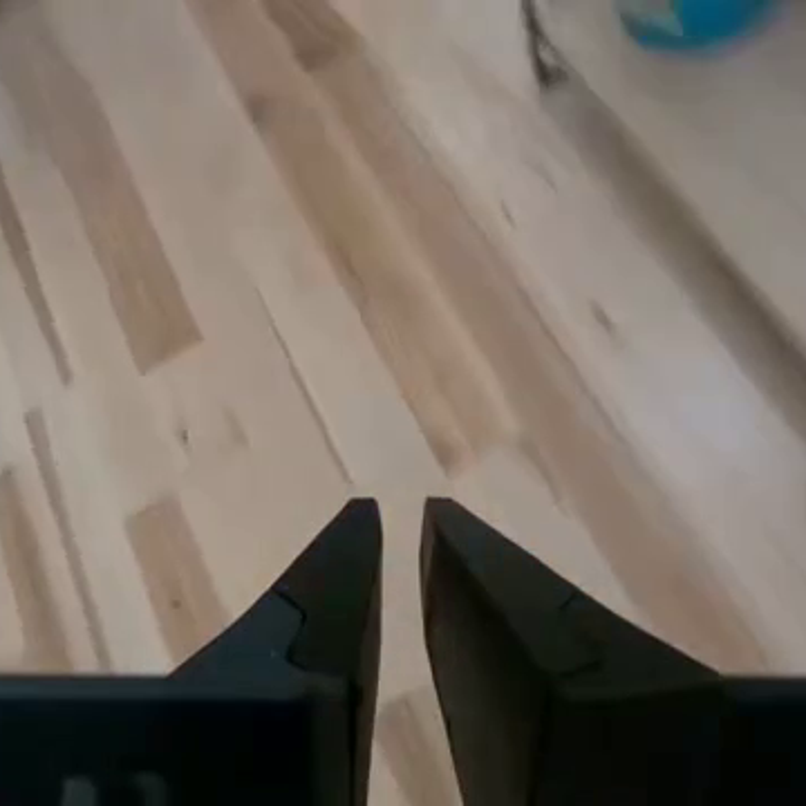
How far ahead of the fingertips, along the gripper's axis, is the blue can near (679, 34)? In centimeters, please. 25.6 cm in the pointing direction.
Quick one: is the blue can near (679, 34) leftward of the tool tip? Nope.
